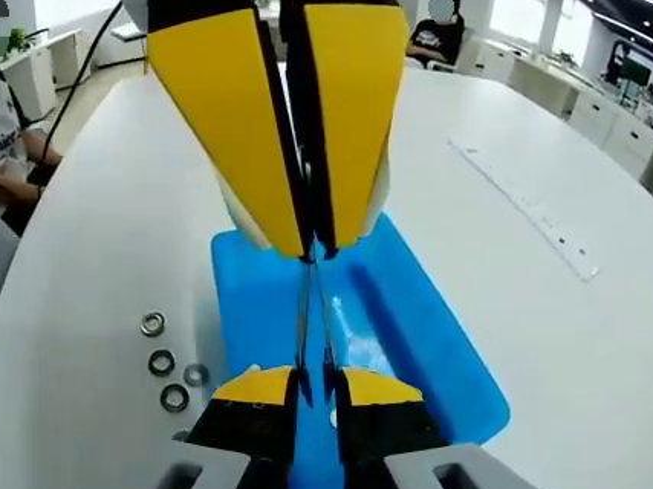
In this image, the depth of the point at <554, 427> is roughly 16.4 cm.
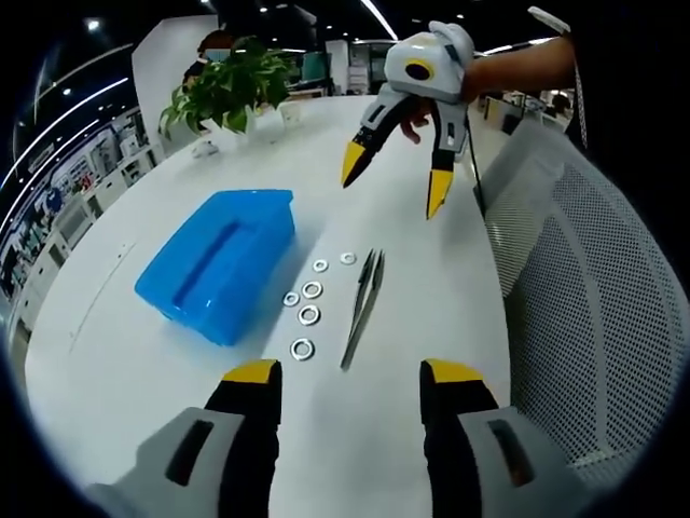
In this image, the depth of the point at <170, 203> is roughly 37.3 cm.
